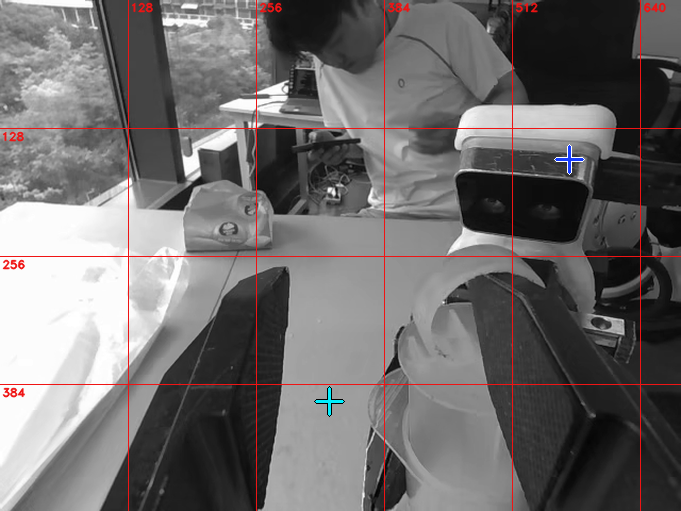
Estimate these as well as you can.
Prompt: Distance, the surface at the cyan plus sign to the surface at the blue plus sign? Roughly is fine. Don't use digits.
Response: Twenty-nine centimetres

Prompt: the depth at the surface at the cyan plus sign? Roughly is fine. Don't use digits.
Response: Thirty-seven centimetres

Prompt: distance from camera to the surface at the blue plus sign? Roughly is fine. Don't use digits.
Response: Thirteen centimetres

